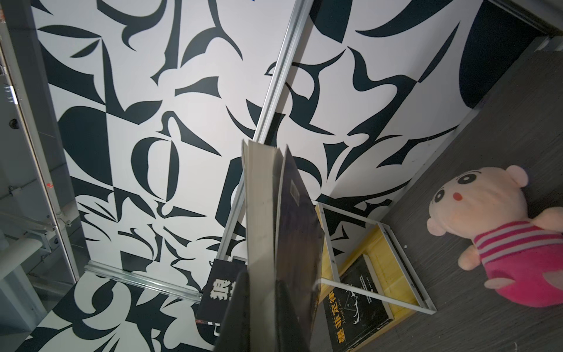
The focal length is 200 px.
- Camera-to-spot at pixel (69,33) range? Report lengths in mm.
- 427 millimetres.
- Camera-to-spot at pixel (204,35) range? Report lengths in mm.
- 412 millimetres.
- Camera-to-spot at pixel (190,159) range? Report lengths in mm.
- 567 millimetres.
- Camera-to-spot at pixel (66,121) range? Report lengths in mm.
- 533 millimetres.
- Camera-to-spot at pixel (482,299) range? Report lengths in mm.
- 309 millimetres.
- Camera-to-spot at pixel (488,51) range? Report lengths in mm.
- 386 millimetres.
